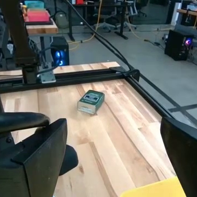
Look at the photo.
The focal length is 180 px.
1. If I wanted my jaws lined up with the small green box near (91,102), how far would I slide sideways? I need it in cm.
Roughly 4.3 centimeters left for the small green box near (91,102).
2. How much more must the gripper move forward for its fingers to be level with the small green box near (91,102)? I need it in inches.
15.7 inches ahead.
